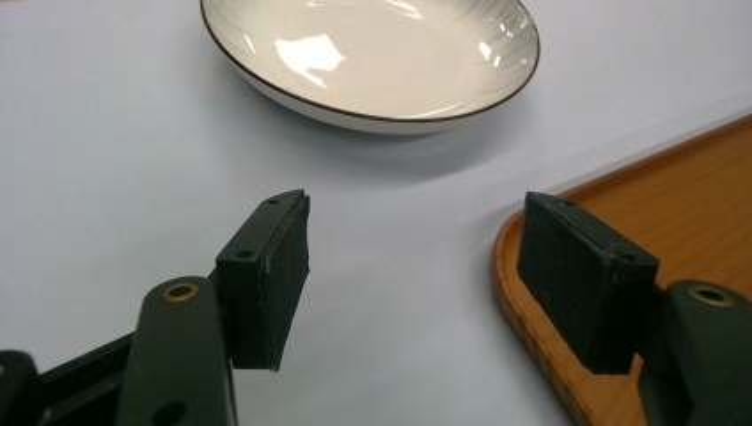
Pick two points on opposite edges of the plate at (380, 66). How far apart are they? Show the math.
Real size ≈ 15.1 cm
Edge pixels: (236, 66), (536, 66)
Apparent size = 536 - 236 = 300 px
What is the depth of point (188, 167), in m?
0.172
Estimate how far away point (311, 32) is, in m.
0.234
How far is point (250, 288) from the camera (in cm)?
7.1
